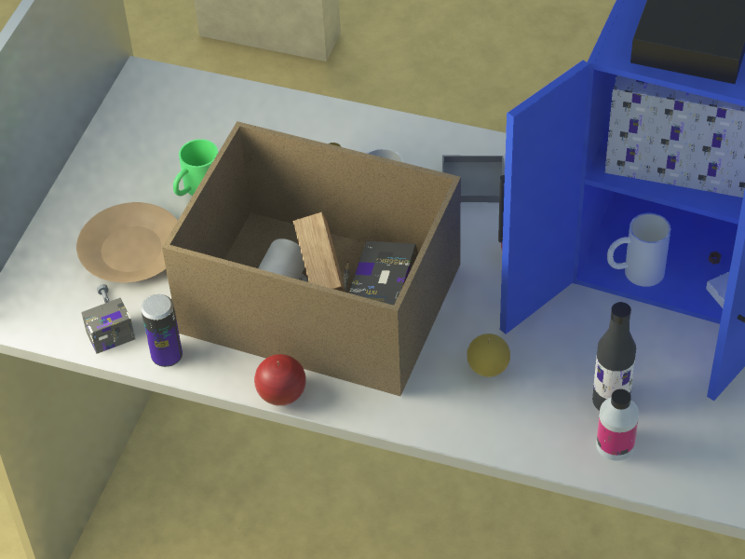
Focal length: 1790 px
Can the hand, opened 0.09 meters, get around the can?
Yes
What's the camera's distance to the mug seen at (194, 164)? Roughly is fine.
3.2 meters
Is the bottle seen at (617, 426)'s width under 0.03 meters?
No
